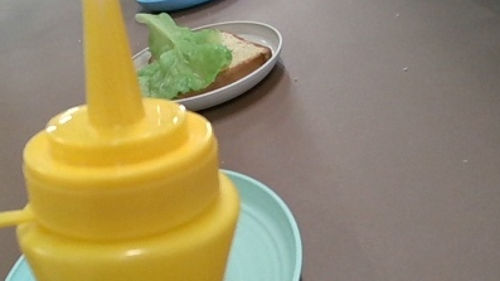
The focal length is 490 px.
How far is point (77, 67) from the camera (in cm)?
71.1
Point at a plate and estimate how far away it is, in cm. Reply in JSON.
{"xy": [262, 277], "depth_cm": 29.1}
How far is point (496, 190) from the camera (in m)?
0.31
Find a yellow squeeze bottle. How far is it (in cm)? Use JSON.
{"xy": [125, 240], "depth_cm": 8.6}
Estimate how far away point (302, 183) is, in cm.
36.7
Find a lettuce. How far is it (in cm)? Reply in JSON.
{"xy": [189, 57], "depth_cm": 51.3}
